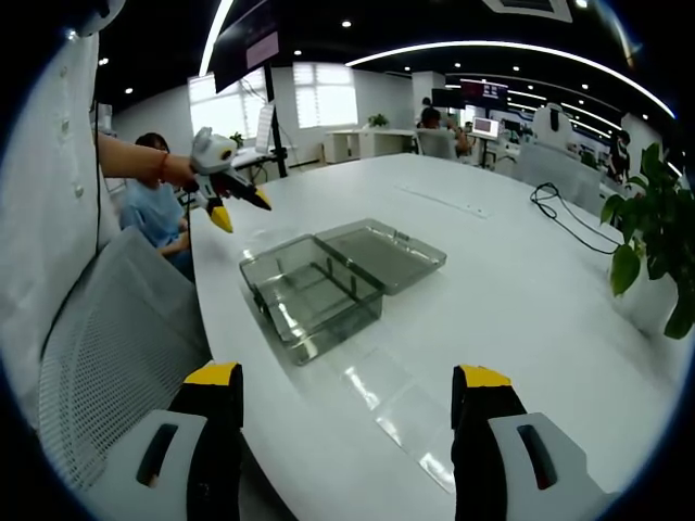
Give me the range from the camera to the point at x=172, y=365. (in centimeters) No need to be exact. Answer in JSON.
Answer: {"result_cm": 17}
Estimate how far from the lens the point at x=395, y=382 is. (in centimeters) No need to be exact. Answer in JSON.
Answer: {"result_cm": 19}
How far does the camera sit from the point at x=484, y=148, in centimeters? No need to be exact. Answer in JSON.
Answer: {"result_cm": 221}
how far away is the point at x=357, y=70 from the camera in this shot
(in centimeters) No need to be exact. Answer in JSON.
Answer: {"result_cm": 428}
